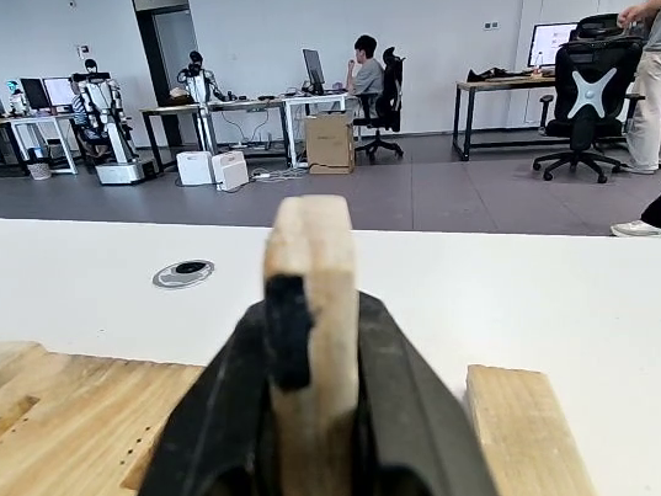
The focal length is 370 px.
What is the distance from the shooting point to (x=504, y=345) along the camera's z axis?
0.224 meters

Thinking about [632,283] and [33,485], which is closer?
[33,485]

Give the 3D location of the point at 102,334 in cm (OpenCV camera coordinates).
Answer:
(-16.8, 6.4, 27.3)

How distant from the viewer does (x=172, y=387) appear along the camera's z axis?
0.166 metres

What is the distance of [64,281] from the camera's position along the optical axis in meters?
0.348

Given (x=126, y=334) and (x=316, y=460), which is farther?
(x=126, y=334)

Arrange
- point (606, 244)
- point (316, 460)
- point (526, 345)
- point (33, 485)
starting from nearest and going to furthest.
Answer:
point (316, 460) < point (33, 485) < point (526, 345) < point (606, 244)

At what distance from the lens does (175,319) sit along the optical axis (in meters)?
0.281

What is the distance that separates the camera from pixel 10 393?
170 millimetres

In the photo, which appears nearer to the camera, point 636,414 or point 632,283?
point 636,414

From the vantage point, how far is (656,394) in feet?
0.604

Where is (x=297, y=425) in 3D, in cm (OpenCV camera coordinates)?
(-0.5, 2.9, 6.0)

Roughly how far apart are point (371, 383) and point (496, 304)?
22.7cm

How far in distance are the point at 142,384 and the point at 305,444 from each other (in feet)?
0.458

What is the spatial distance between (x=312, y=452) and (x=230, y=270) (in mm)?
296

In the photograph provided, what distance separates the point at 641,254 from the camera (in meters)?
0.301

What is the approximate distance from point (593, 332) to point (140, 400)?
25.2 cm

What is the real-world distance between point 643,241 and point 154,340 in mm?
401

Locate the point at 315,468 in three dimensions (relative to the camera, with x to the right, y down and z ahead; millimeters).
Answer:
(-2, 37, 61)

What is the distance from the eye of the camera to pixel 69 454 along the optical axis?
0.140 metres

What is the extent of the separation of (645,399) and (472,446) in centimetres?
18.9

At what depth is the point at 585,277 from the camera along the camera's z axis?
0.914 feet

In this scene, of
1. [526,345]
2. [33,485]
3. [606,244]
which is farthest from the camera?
[606,244]
